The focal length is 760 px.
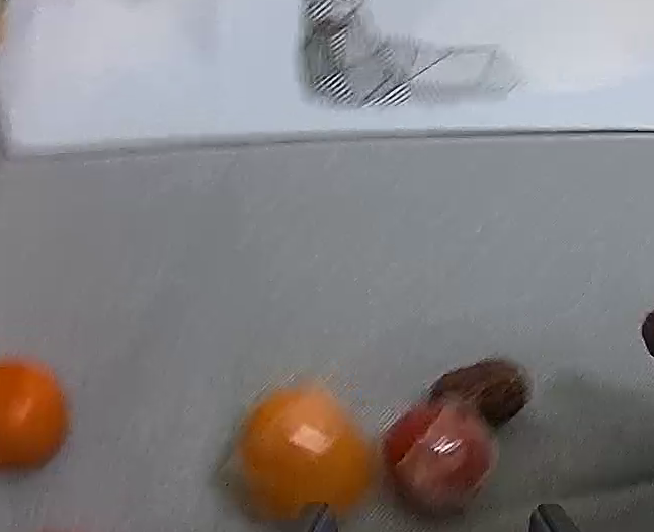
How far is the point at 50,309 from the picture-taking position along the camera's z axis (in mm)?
282

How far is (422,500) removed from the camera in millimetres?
212

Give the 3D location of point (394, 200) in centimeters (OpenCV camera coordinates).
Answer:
(3.0, -3.0, 33.6)

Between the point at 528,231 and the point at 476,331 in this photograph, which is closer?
the point at 476,331

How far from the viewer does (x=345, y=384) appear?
0.257m

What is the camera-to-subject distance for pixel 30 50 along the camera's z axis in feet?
1.267

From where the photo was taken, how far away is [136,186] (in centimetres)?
33.9

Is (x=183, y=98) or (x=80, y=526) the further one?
(x=183, y=98)

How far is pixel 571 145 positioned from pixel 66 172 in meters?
0.252

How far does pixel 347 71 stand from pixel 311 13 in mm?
51

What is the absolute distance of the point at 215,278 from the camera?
0.298 m

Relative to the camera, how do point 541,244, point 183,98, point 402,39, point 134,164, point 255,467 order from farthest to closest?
point 402,39
point 183,98
point 134,164
point 541,244
point 255,467

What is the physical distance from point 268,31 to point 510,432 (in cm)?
28.2

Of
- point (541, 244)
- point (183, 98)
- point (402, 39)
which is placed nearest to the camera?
point (541, 244)

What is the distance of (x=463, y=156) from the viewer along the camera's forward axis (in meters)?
0.362

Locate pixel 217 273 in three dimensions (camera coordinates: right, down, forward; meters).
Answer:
(-0.044, 0.002, 0.300)

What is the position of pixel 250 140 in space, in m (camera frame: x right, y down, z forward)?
(-0.039, -0.062, 0.370)

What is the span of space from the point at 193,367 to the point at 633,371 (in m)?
0.160

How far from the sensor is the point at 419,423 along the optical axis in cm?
22.1

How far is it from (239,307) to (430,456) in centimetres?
10.6

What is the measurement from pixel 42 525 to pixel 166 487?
0.043 m

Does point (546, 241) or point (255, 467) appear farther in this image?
point (546, 241)

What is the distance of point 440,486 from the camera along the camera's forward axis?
0.208 metres
